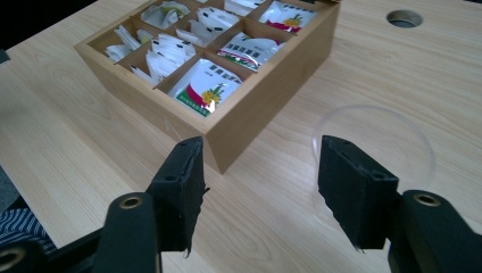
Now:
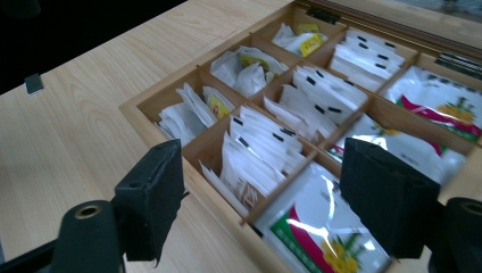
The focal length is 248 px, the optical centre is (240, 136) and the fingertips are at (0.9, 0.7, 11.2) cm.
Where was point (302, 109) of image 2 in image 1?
[201, 33]
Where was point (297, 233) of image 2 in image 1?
[190, 94]
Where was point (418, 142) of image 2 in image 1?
[267, 40]
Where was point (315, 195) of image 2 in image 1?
[201, 74]
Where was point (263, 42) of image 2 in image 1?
out of view
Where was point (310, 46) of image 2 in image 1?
out of view
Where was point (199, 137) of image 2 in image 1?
[130, 54]
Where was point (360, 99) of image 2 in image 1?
[235, 21]
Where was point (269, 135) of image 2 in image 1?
[175, 46]
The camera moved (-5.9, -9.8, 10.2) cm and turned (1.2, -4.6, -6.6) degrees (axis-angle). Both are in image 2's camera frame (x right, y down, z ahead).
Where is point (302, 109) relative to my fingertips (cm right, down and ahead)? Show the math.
Match in image 1: (201, 33)
Lens distortion: small
Without the rotation = (201, 33) rotated by (-1.2, 4.6, 6.6) degrees = (233, 37)
Shift in y = 37 - 109 = -72 px
Pixels from centre = 37 - 136 = -99 px
Depth = (focal length * move down - pixels from centre * move ahead) / shift = (248 * (-9.8) - (-99) * 10.2) / (-72) = (-2430.4 - (-1009.8)) / (-72) = -1420.6 / (-72) = 19.7 cm
Right of the camera = (x - centre x) * depth / focal length = (302 - 240) * 19.7 / 248 = 4.9 cm
Down from the camera = (y - centre y) * depth / focal length = (109 - 136) * 19.7 / 248 = -2.1 cm
From the fingertips = (right, down, depth) - fingertips = (4.9, -2.1, 19.7) - (0.9, 0.7, 11.2) = (4.0, -2.8, 8.5) cm
Would closing now pinch that exact spot? no
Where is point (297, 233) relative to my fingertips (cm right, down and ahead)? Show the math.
Match in image 1: (190, 94)
Lens distortion: small
Without the rotation = (190, 94) rotated by (-1.2, 4.6, 6.6) degrees = (215, 96)
Shift in y = 96 - 233 = -137 px
Pixels from centre = 96 - 136 = -40 px
Depth = (focal length * move down - pixels from centre * move ahead) / shift = (248 * (-9.8) - (-40) * 10.2) / (-137) = (-2430.4 - (-408)) / (-137) = -2022.4 / (-137) = 14.8 cm
Right of the camera = (x - centre x) * depth / focal length = (297 - 240) * 14.8 / 248 = 3.4 cm
Down from the camera = (y - centre y) * depth / focal length = (233 - 136) * 14.8 / 248 = 5.8 cm
From the fingertips = (right, down, depth) - fingertips = (3.4, 5.8, 14.8) - (0.9, 0.7, 11.2) = (2.5, 5.1, 3.6) cm
Would closing now pinch that exact spot? no
